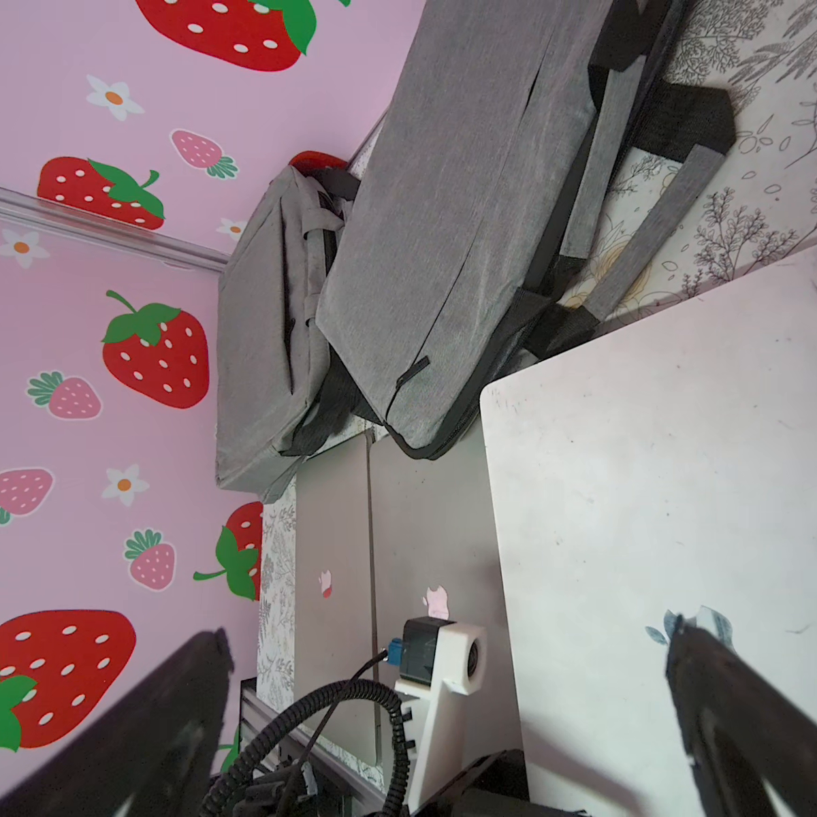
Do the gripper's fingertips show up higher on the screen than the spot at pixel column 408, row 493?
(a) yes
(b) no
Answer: b
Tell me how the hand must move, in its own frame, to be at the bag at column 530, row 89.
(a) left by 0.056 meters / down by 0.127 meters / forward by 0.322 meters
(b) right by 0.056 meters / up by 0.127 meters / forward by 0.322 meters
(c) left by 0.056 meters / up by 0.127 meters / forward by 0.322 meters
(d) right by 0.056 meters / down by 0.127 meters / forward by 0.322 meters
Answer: b
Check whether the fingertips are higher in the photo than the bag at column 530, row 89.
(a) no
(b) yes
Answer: a
